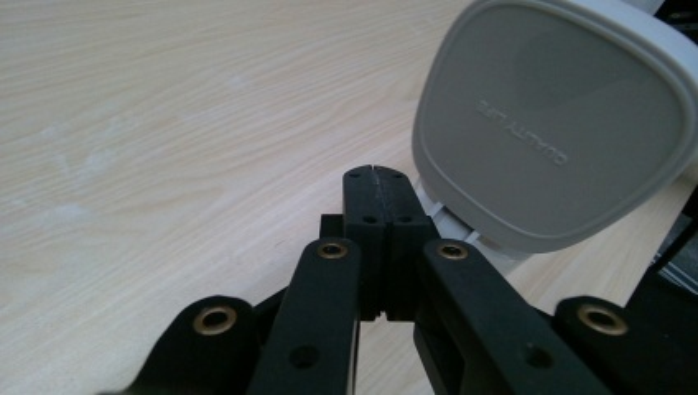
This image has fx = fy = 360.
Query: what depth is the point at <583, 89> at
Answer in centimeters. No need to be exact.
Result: 10 centimeters
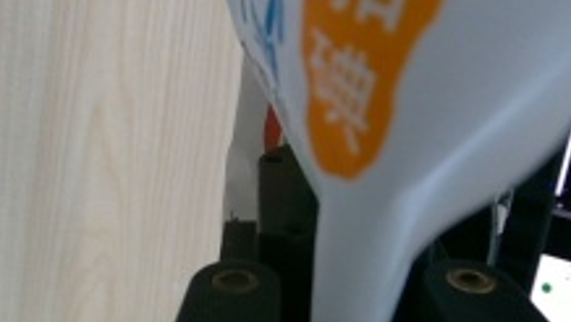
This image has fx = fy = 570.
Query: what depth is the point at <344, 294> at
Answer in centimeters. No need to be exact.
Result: 7 centimeters
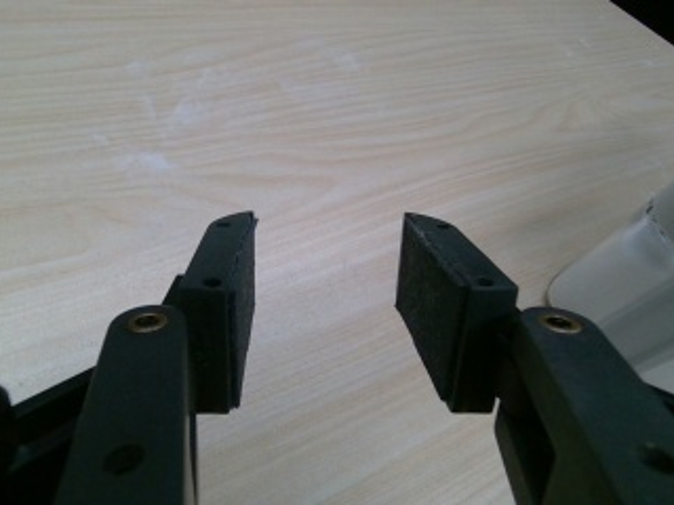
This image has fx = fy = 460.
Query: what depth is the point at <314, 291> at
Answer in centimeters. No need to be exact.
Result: 20 centimeters
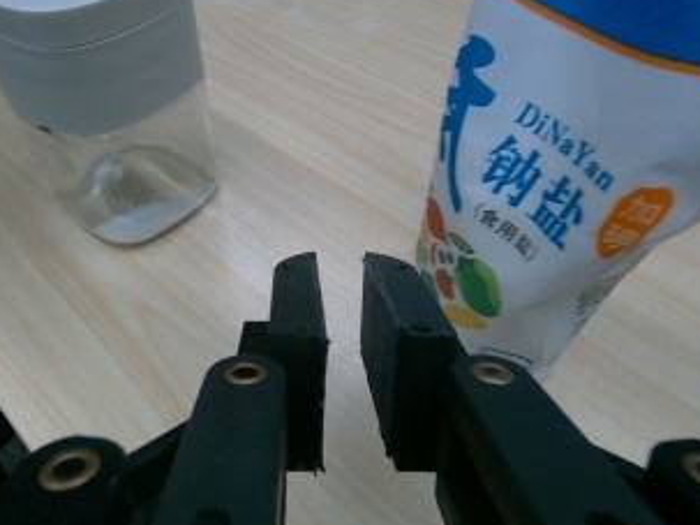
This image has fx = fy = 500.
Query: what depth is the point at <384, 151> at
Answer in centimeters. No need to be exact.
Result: 29 centimeters
